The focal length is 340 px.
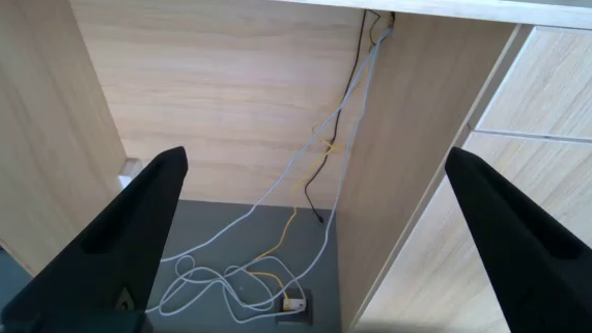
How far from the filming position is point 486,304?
741 millimetres

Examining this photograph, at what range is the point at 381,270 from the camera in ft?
2.301

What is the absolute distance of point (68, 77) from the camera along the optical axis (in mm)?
812

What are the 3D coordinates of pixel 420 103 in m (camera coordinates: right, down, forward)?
(0.203, -0.102, 0.570)

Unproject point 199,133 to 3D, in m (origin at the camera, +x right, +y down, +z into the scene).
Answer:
(-0.289, -0.098, 1.049)

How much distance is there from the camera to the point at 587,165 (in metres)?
0.435

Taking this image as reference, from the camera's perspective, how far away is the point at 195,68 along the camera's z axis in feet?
2.955

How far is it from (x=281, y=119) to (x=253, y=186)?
1.005 feet

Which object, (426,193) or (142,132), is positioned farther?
(142,132)

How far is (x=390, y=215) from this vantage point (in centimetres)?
66.9

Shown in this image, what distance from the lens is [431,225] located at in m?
0.541

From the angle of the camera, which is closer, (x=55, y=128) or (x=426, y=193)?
(x=426, y=193)

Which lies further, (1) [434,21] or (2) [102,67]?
(2) [102,67]

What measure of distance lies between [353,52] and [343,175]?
0.422 meters

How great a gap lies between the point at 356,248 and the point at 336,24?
1.830 feet

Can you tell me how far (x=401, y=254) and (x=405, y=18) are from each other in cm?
44.5

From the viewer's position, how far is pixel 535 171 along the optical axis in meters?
0.444

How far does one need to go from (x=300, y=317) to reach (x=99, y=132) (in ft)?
2.540

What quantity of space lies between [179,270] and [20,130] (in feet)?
1.970

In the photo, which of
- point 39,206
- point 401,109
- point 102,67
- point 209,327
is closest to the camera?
point 401,109

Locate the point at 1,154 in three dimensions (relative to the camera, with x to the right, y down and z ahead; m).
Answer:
(-0.543, -0.023, 0.642)

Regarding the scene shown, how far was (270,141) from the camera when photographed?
1.060m

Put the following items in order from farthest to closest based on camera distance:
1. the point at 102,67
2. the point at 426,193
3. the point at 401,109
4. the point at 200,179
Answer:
the point at 200,179
the point at 102,67
the point at 401,109
the point at 426,193
